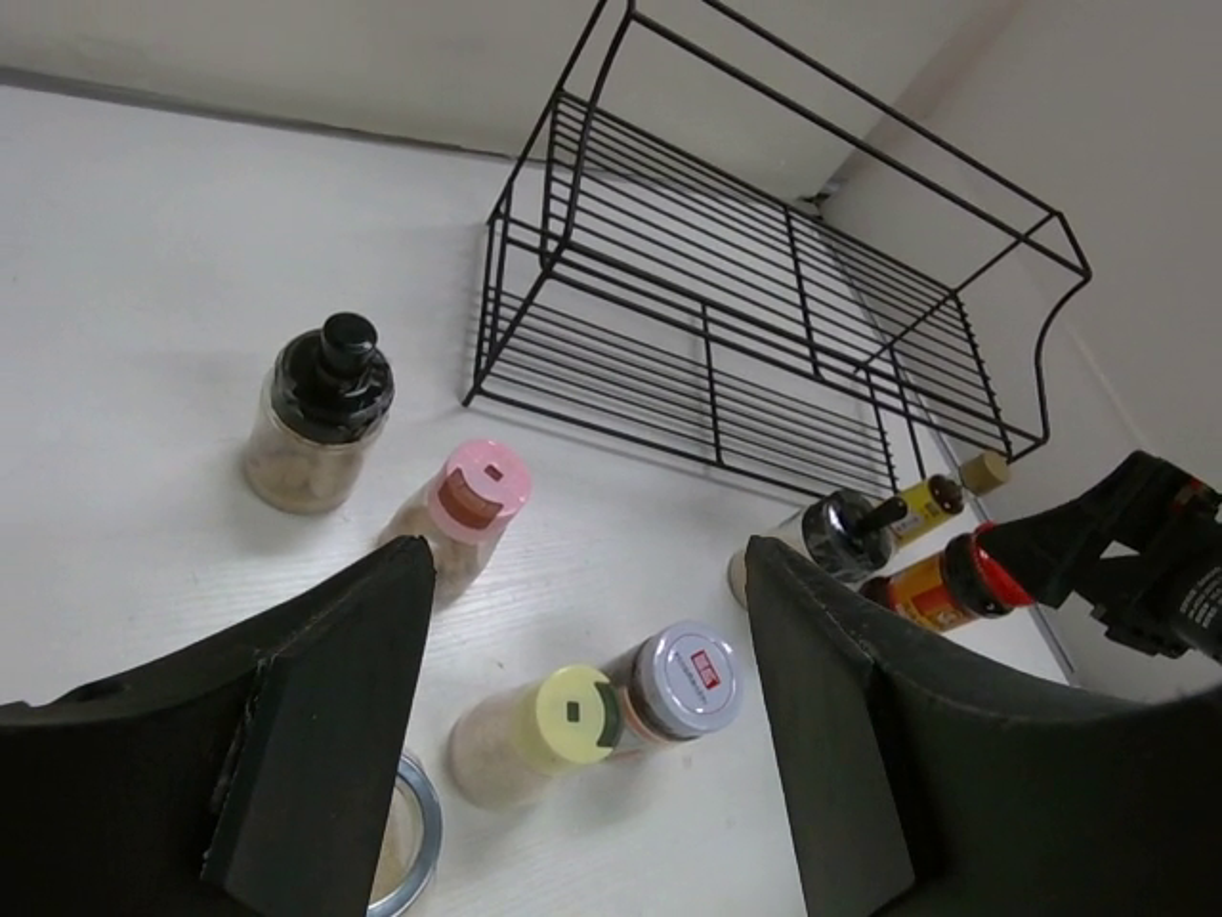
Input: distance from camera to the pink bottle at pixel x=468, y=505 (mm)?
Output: roughly 381 mm
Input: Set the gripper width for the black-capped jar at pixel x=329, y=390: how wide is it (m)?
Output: roughly 0.061 m
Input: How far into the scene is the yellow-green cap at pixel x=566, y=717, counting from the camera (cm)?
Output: roughly 34.9 cm
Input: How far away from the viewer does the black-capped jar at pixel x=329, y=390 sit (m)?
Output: roughly 0.366 m
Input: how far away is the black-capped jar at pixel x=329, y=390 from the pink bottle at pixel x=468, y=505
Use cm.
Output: roughly 8.8 cm
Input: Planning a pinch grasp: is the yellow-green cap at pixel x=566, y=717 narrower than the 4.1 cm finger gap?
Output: no
